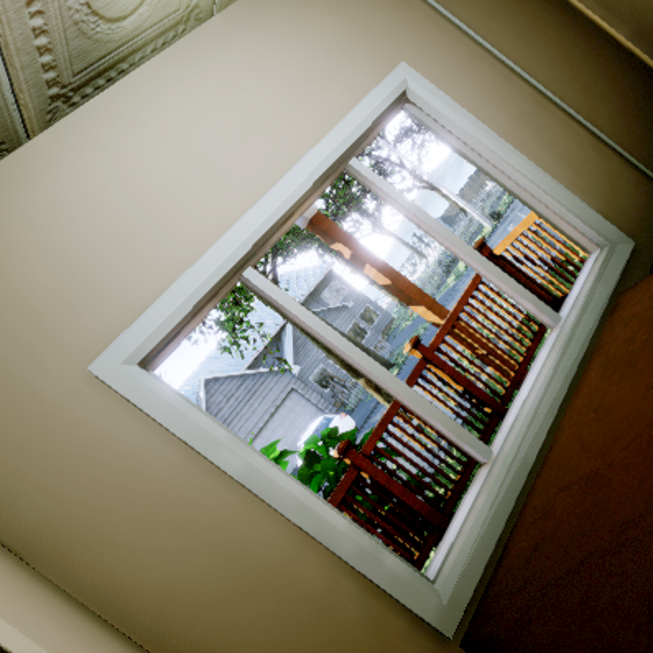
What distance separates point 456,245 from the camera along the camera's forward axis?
2287 millimetres

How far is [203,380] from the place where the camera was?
24.8 m

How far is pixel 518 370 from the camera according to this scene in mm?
4483

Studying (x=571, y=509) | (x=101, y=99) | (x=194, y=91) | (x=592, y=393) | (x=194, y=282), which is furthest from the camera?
(x=194, y=91)

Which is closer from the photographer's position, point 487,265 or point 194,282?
point 194,282

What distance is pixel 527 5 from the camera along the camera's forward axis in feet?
10.2

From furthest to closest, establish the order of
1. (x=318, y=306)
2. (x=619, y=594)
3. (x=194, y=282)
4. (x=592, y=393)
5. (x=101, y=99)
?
(x=318, y=306) → (x=101, y=99) → (x=194, y=282) → (x=592, y=393) → (x=619, y=594)

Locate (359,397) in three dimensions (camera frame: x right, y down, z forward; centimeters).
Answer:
(160, 348, 2484)

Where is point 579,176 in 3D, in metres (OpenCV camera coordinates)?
(1.24, -0.72, 2.63)

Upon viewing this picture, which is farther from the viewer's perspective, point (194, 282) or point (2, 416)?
point (194, 282)

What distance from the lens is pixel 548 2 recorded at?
3177 millimetres

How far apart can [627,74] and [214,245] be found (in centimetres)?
268

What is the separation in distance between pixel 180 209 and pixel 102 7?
2.15ft

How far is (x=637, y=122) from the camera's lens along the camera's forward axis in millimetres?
2951

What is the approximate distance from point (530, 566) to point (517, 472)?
23.5 inches

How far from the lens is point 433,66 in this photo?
105 inches

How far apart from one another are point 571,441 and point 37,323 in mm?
1664

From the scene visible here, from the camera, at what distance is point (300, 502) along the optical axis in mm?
1603

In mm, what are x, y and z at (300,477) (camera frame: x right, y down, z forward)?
(-242, 1436, 4820)

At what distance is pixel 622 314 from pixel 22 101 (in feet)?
6.96

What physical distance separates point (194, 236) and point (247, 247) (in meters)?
0.19

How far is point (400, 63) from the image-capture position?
2.58 meters

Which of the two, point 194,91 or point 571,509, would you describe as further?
point 194,91
